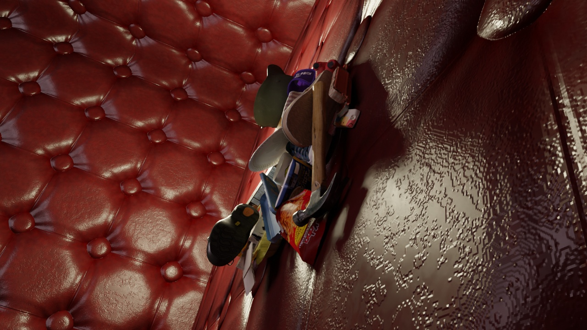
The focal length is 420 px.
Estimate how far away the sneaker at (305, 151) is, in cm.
104.4
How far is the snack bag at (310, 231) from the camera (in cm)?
86.3
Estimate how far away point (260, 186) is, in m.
1.35
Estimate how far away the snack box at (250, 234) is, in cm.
134.9
